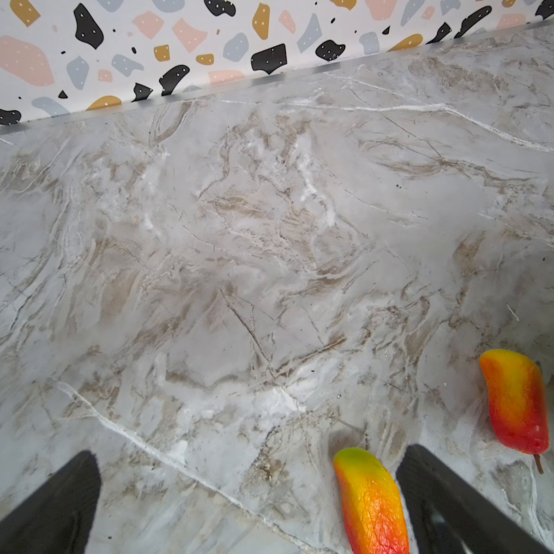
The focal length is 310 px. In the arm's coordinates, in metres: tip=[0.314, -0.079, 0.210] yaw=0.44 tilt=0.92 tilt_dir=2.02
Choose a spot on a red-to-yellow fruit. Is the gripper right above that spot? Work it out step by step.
Red-to-yellow fruit: at (370, 491)
Where the gripper would land: (249, 456)
Offset right in the image ~ 0.090 m
Offset up in the image ~ -0.022 m
Image right, in the arm's axes = (cos(yaw), sin(yaw)) = (cos(0.44), sin(0.44)) = (0.905, 0.426)
Image up, in the arm's axes = (-sin(yaw), cos(yaw)) = (-0.426, 0.905)
Move = offset right * image right + offset up * image up = 0.090 * (0.905, 0.426) + (-0.022) * (-0.426, 0.905) = (0.091, 0.018) m
Target = tip + move = (0.314, -0.079) + (0.091, 0.018) = (0.405, -0.061) m
Length of the move = sqrt(0.091**2 + 0.018**2) = 0.093 m
Lined up (within 0.02 m)? 0.093 >= 0.02, so no
